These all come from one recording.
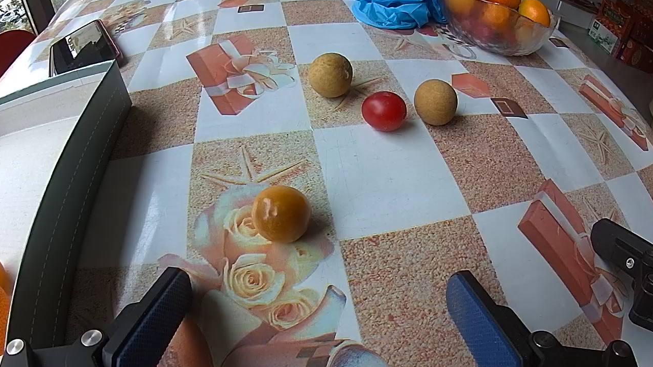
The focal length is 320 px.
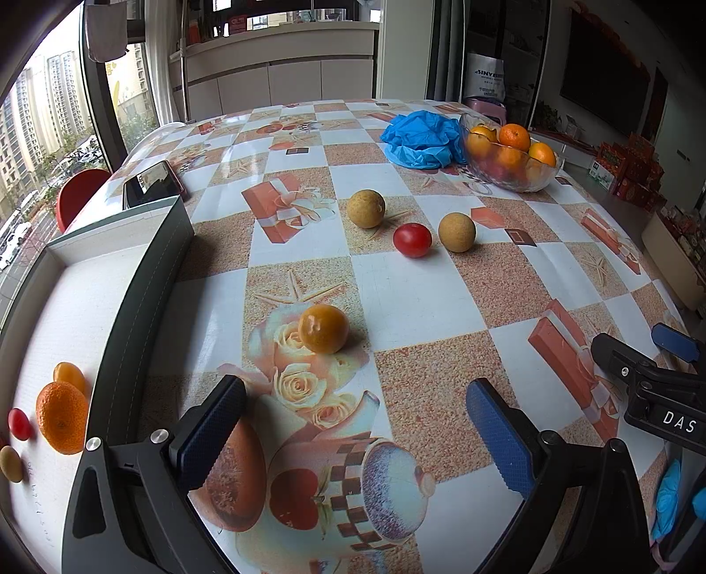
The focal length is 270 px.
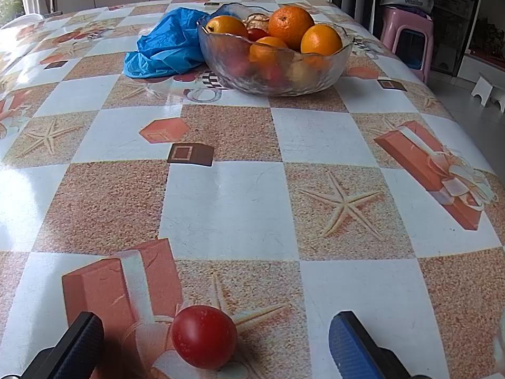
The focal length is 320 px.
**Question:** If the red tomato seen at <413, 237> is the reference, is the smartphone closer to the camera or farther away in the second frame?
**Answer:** farther

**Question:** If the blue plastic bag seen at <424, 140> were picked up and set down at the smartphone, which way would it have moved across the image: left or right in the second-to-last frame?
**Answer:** left

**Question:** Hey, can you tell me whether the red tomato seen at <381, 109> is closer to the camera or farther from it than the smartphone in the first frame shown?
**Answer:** closer

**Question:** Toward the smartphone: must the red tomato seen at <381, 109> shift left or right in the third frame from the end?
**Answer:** left

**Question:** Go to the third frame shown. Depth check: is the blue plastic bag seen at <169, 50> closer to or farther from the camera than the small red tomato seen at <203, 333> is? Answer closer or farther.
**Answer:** farther

